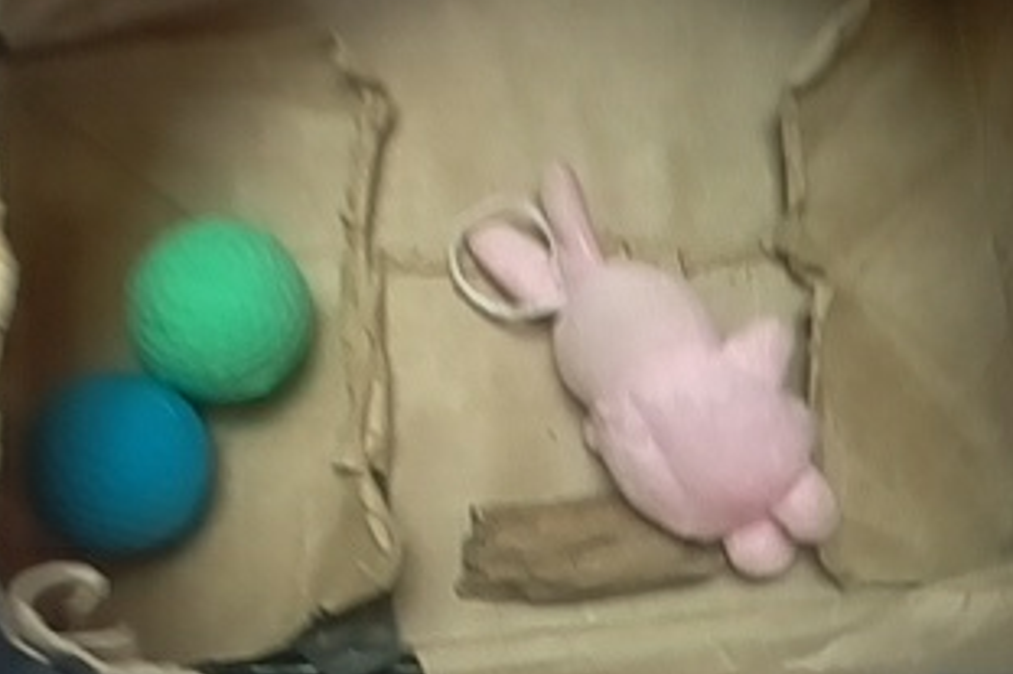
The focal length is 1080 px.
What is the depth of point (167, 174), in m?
0.262
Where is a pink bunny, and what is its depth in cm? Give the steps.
Location: (698, 431)
Opposite edges: (541, 205), (809, 541)
Apparent span = sqrt((809 - 541)**2 + (541 - 205)**2) = 430 px
Actual span ~ 9.7 cm
Depth = focal length * actual span / apparent span = 1080 * 9.7 / 430 = 24.4 cm
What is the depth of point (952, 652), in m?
0.235
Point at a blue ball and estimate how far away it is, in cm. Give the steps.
Location: (122, 454)
Opposite edges: (34, 463), (213, 463)
Apparent span = 213 - 34 = 179 px
Actual span ~ 3.8 cm
Depth = focal length * actual span / apparent span = 1080 * 3.8 / 179 = 22.9 cm
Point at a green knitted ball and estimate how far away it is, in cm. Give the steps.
Location: (223, 307)
Opposite edges: (128, 310), (311, 310)
Apparent span = 311 - 128 = 183 px
Actual span ~ 3.9 cm
Depth = focal length * actual span / apparent span = 1080 * 3.9 / 183 = 23.0 cm
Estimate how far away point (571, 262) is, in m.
0.245
